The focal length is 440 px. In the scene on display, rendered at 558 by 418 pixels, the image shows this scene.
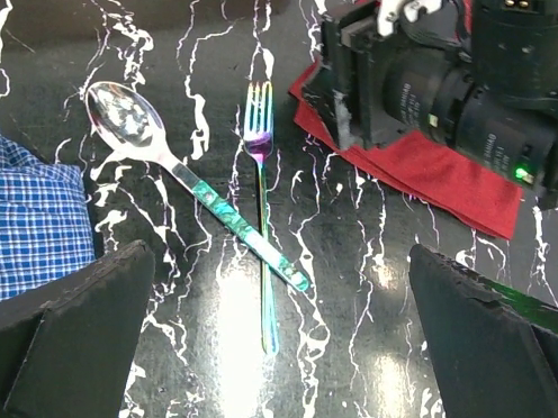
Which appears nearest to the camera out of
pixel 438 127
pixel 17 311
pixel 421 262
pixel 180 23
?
pixel 17 311

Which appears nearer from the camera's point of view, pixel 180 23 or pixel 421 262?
pixel 421 262

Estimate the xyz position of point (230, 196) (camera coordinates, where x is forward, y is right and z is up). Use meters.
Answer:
(0.344, -0.038, 0.010)

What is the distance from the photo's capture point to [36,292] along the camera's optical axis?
9.7 centimetres

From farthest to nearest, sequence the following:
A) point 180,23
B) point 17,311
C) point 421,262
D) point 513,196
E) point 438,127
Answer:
1. point 513,196
2. point 180,23
3. point 438,127
4. point 421,262
5. point 17,311

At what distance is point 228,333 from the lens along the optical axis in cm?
33.2

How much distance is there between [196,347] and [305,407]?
98mm

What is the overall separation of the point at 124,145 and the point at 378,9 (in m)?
0.190

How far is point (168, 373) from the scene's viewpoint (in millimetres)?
316

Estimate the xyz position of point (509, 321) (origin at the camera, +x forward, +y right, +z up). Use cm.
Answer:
(8.5, 4.5, -2.2)

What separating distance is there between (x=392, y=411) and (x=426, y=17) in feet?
0.994

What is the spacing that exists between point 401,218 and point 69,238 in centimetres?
26.5

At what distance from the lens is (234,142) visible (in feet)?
1.147

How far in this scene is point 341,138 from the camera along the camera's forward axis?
11.82 inches

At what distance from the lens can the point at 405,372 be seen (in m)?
0.372

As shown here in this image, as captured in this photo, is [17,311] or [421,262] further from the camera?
[421,262]

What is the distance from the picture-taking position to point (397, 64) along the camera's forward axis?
24.9 centimetres

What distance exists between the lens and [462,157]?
414 mm

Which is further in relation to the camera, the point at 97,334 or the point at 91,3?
the point at 91,3

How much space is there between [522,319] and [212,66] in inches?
12.48

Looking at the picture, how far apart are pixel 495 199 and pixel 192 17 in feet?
1.064

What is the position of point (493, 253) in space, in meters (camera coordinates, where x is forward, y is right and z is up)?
(0.414, 0.205, -0.043)

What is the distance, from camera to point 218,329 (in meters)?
0.330
